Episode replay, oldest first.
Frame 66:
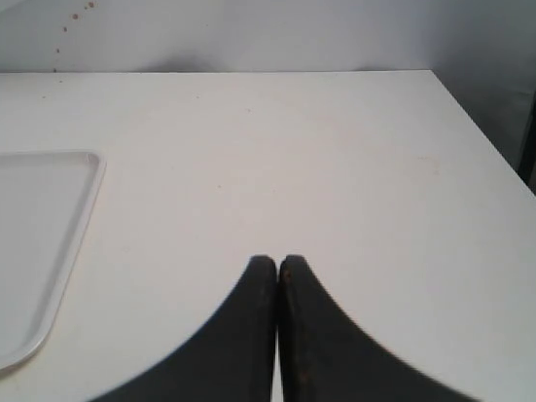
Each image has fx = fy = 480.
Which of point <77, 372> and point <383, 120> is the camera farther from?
Point <383, 120>.
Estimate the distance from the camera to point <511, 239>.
~42.0 cm.
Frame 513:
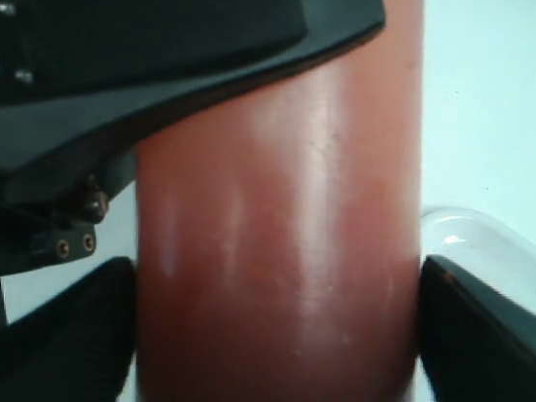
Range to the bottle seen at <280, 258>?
~8.1 cm.
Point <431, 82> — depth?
~36.3 cm.
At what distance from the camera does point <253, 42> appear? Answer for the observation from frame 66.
~72.0 cm.
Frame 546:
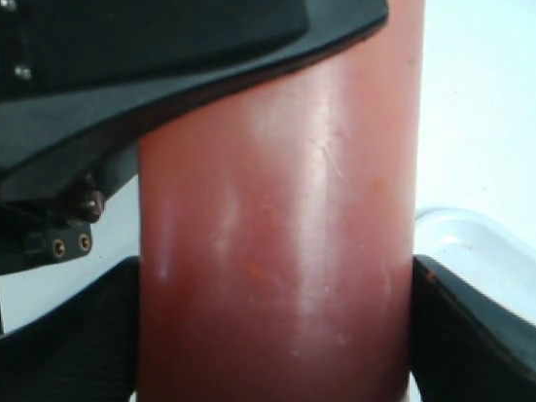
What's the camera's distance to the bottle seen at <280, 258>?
~8.6 cm.
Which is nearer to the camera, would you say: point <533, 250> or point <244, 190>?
Point <244, 190>.
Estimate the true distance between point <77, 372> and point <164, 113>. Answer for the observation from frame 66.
~37.9 cm.
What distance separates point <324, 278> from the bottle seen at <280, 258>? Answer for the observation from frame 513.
~0.9 cm.
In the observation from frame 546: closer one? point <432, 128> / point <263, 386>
Point <263, 386>.
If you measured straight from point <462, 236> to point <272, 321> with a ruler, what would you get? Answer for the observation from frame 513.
~23.6 cm.
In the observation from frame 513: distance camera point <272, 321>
~8.1 cm.
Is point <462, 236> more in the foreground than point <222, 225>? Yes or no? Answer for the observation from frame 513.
No.
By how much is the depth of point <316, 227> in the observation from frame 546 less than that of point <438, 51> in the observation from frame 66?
64.5 cm.
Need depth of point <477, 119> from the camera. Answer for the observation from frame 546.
~33.8 cm.
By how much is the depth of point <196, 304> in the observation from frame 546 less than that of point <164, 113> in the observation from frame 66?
53.1 cm.
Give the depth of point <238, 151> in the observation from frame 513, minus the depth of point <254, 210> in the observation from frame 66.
-36.9 cm.
